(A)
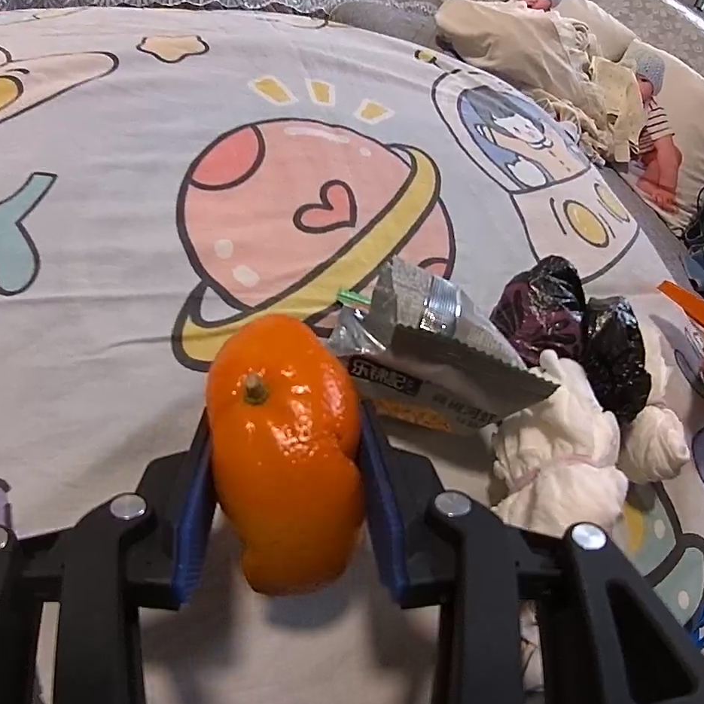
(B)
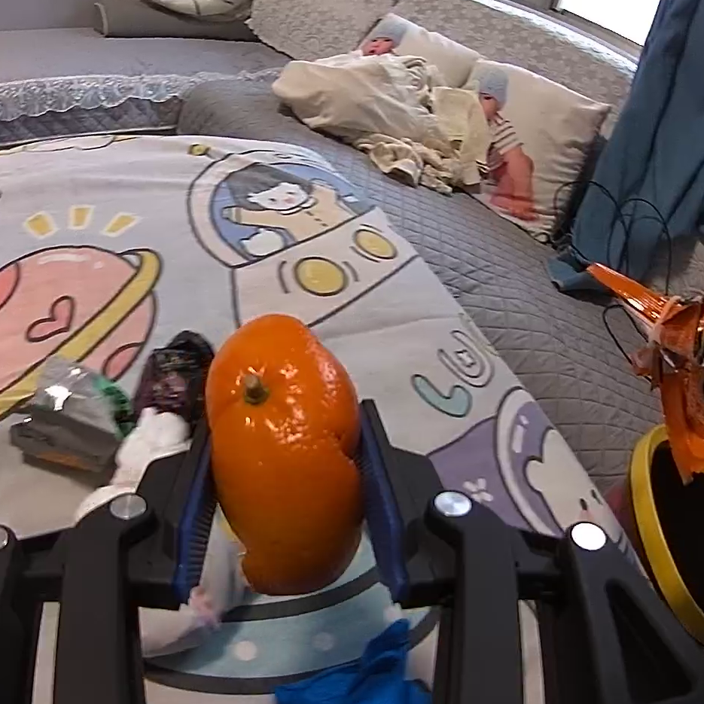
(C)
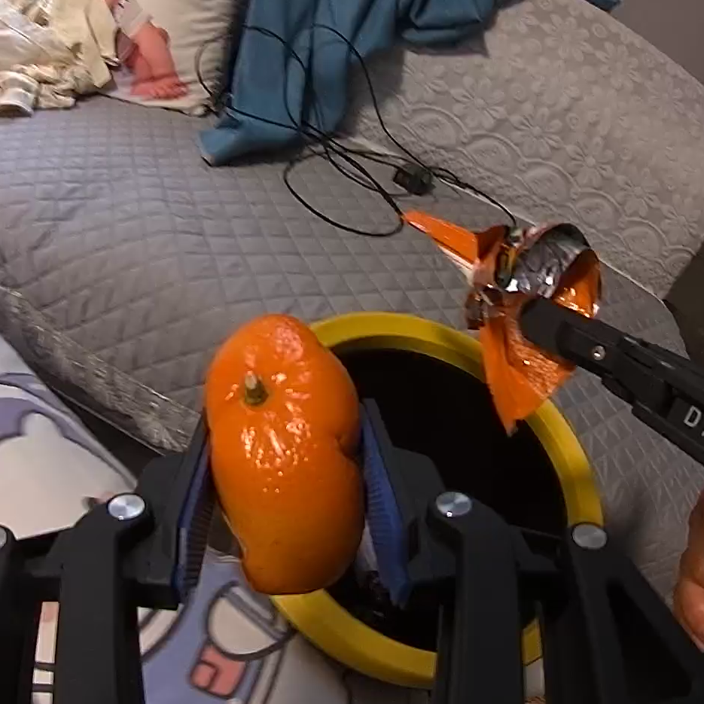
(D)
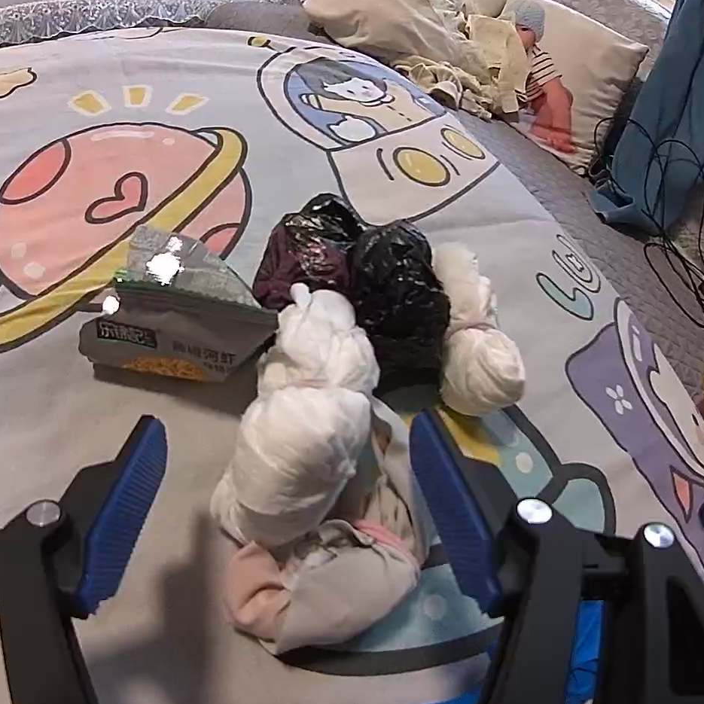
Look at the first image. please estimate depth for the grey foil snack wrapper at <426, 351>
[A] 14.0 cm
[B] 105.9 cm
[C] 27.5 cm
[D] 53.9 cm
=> A
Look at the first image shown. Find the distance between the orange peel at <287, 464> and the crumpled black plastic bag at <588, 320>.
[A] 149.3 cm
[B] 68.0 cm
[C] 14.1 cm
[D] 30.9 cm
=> C
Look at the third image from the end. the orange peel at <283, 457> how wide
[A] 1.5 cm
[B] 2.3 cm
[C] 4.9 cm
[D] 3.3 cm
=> D
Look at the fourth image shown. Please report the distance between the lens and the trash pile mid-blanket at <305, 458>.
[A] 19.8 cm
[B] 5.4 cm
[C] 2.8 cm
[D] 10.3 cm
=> D
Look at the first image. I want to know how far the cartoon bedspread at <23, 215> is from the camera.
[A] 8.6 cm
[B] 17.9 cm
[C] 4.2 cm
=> B
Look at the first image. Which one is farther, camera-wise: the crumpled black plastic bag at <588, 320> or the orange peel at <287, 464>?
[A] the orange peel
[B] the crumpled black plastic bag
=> B
